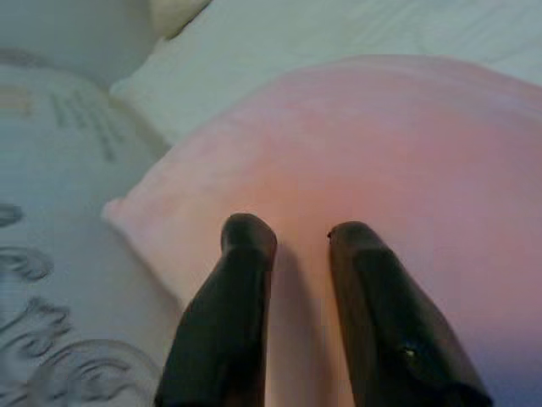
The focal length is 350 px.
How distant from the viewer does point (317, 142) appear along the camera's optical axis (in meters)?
0.178

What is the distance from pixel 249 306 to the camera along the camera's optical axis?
6.5 cm

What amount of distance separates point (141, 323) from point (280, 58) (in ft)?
1.489

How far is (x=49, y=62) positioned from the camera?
85.0 centimetres

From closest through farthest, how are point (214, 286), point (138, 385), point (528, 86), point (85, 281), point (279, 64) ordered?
point (214, 286), point (138, 385), point (85, 281), point (528, 86), point (279, 64)

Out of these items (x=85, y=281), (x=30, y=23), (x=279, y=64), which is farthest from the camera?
(x=30, y=23)

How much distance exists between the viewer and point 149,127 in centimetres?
67.6

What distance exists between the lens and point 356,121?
0.189 m

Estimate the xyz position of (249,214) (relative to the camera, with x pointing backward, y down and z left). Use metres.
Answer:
(-0.102, 0.003, 0.007)

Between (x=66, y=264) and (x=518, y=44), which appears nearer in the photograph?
(x=66, y=264)

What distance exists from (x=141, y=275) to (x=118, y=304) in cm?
2.8

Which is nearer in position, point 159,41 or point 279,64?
point 279,64

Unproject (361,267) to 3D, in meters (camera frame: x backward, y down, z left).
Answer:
(-0.076, 0.014, -0.019)

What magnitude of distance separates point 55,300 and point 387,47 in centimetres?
39.9

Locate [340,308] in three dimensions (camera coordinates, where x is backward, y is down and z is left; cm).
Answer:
(-8.4, 2.5, -1.6)

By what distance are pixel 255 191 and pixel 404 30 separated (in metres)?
0.341

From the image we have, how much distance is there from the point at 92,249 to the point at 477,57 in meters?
0.350

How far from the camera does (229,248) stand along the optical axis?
83 millimetres

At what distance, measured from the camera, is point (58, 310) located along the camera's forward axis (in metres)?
0.183

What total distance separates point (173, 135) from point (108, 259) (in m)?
0.432

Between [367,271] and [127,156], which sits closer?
[367,271]

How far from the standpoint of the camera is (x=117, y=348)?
179mm

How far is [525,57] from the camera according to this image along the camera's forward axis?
0.279 metres
